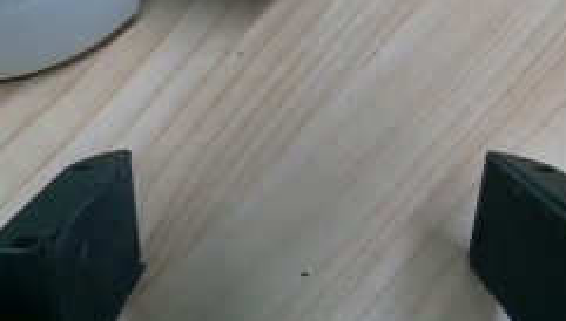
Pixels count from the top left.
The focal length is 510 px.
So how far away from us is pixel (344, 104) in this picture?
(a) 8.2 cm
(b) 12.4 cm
b

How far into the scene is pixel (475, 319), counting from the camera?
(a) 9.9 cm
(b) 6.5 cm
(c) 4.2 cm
a

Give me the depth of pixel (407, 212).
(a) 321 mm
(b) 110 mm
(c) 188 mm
b

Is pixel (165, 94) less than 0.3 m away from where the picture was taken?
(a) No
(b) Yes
b

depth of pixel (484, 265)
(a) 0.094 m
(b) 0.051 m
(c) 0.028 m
a

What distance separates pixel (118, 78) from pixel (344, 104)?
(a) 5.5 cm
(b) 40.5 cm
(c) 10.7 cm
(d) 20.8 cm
a

